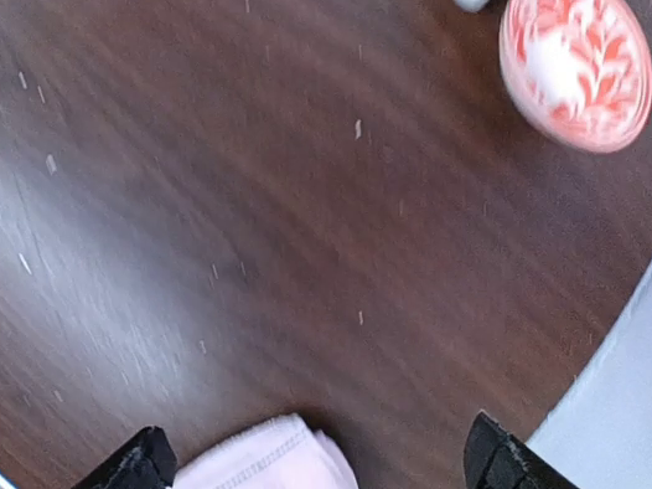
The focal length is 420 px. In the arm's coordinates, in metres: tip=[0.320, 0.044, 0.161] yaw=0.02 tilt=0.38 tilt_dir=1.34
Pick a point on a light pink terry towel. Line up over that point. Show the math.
Light pink terry towel: at (279, 475)
Where the gripper would land: (294, 308)
Offset right in the image ≈ -0.012 m
Offset up in the image ≈ -0.100 m
Image right, in the arm's axes = (cos(yaw), sin(yaw)) = (cos(0.02), sin(0.02)) = (1.000, 0.020)
Image up, in the arm's axes = (-sin(yaw), cos(yaw)) = (-0.020, 1.000)
Move = offset right × image right + offset up × image up = -0.012 × (1.000, 0.020) + (-0.100) × (-0.020, 1.000) = (-0.010, -0.100) m
Target = tip + move = (0.320, 0.044) + (-0.010, -0.100) = (0.310, -0.056) m
Distance to move = √((-0.010)² + (-0.100)²) = 0.100 m
Lined up before the move (within 0.02 m)? 0.100 ≥ 0.02, so no
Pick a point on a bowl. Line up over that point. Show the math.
Bowl: at (574, 53)
Where the gripper would land: (294, 308)
Offset right in the image ≈ 0.152 m
Offset up in the image ≈ 0.143 m
Image right, in the arm's axes = (cos(yaw), sin(yaw)) = (cos(0.02), sin(0.02)) = (1.000, 0.020)
Image up, in the arm's axes = (-sin(yaw), cos(yaw)) = (-0.020, 1.000)
Move = offset right × image right + offset up × image up = 0.152 × (1.000, 0.020) + 0.143 × (-0.020, 1.000) = (0.149, 0.146) m
Target = tip + move = (0.320, 0.044) + (0.149, 0.146) = (0.469, 0.190) m
Distance to move = √(0.149² + 0.146²) = 0.209 m
Lined up before the move (within 0.02 m)? 0.209 ≥ 0.02, so no
